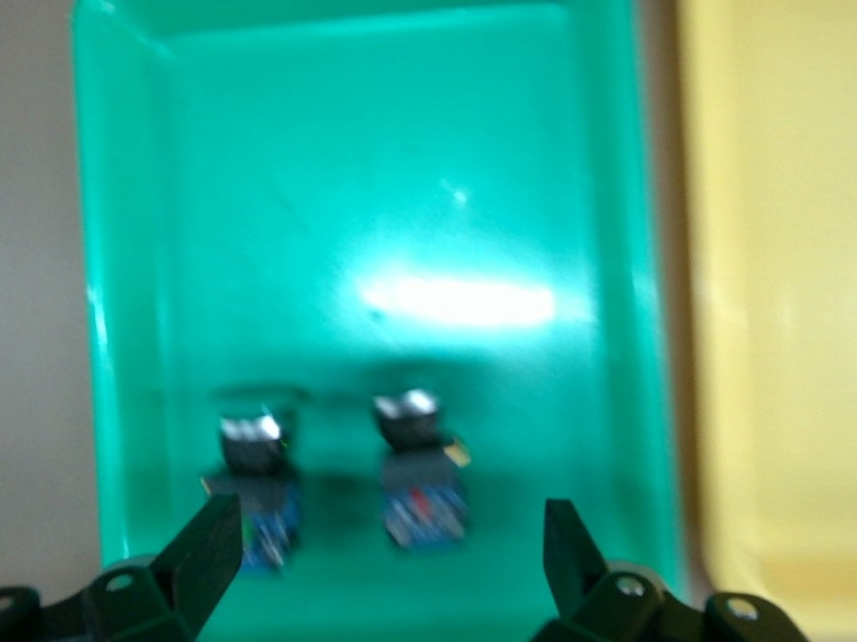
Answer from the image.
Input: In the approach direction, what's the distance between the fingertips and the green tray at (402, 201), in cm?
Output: 10.0 cm
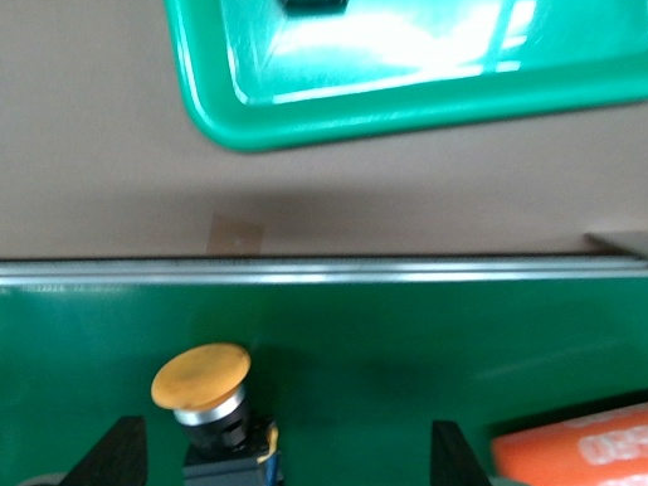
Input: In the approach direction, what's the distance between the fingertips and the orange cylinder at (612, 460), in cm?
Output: 2.0 cm
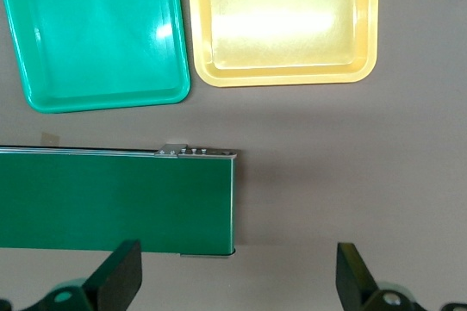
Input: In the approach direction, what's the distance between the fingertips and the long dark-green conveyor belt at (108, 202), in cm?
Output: 31.1 cm
